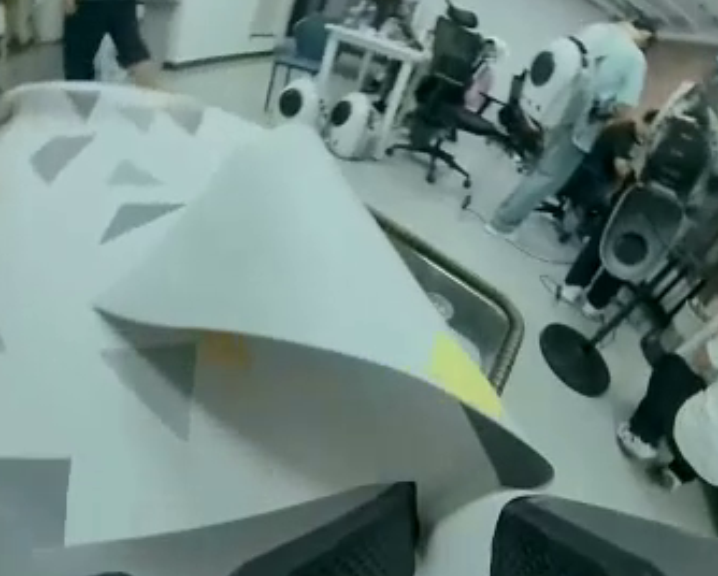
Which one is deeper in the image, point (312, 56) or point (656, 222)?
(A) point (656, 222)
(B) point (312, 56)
(B)
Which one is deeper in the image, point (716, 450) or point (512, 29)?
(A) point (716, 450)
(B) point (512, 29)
(B)
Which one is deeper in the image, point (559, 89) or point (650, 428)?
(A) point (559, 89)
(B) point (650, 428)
(A)
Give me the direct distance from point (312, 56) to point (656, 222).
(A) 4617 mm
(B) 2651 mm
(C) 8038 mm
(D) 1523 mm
(B)
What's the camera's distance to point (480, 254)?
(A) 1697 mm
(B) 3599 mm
(A)
